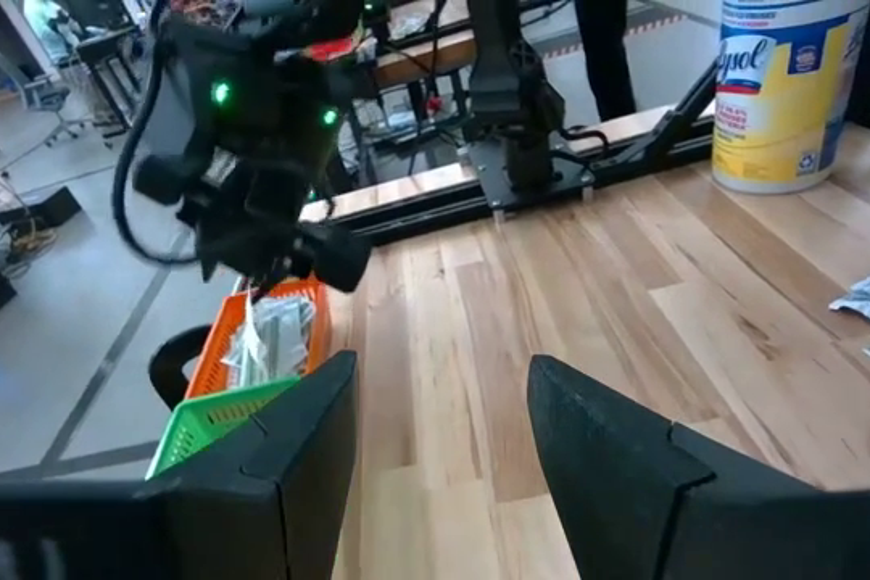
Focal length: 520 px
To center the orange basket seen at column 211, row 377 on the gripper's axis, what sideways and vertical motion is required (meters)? 0.186 left / 0.175 down
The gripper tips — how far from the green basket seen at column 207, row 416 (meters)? 0.372
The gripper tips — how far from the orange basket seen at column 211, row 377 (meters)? 0.409
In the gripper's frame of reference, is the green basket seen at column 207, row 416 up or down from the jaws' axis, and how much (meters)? 0.185 down
